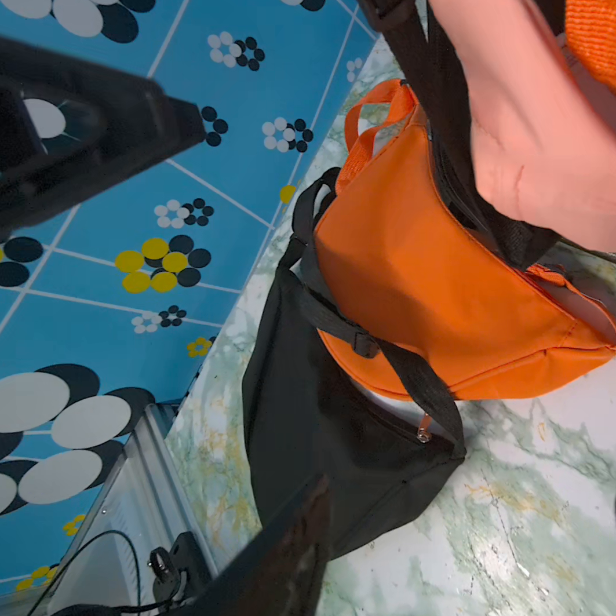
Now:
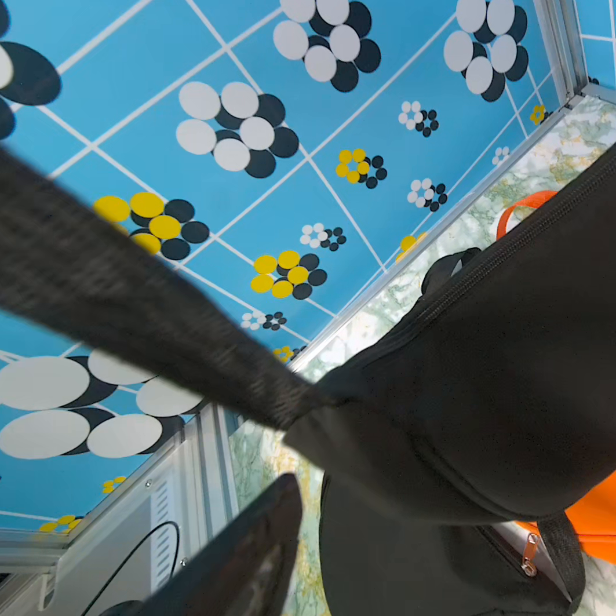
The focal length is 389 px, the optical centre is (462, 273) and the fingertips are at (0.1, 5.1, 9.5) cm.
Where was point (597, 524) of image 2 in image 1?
[463, 371]
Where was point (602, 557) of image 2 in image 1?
[478, 397]
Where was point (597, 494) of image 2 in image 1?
[455, 341]
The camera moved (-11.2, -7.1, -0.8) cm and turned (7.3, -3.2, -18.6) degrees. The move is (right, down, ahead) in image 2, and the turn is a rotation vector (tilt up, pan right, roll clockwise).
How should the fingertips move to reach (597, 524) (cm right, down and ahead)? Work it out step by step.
Same point in image 1: (463, 371)
Lens distortion: small
Without the rotation = (463, 371) rotated by (-7.3, 3.2, 18.6) degrees = (444, 423)
Parallax in x = 444 - 597 = -153 px
Pixels from centre = 444 - 462 = -18 px
Depth = (focal length × move right - pixels from centre × move ahead) / parallax = (389 × (-11.2) - (-18) × (-0.8)) / (-153) = (-4356.8 - 14.4) / (-153) = -4371.2 / (-153) = 28.6 cm
Right of the camera ≈ 9.8 cm
Down from the camera ≈ 17.3 cm
From the fingertips = (right, down, depth) - fingertips = (9.8, 17.3, 28.6) - (0.1, 5.1, 9.5) = (9.7, 12.2, 19.1) cm
Between the fingers? no
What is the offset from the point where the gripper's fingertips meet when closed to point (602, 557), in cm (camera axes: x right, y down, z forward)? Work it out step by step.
Same point in image 1: (478, 397)
Lens distortion: small
Without the rotation = (478, 397) rotated by (-7.3, 3.2, 18.6) degrees = (450, 456)
Parallax in x = 450 - 602 = -152 px
Pixels from centre = 450 - 462 = -12 px
Depth = (focal length × move right - pixels from centre × move ahead) / parallax = (389 × (-11.2) - (-12) × (-0.8)) / (-152) = (-4356.8 - 9.6) / (-152) = -4366.4 / (-152) = 28.7 cm
Right of the camera ≈ 10.3 cm
Down from the camera ≈ 19.6 cm
From the fingertips = (right, down, depth) - fingertips = (10.3, 19.6, 28.7) - (0.1, 5.1, 9.5) = (10.2, 14.5, 19.2) cm
Between the fingers? no
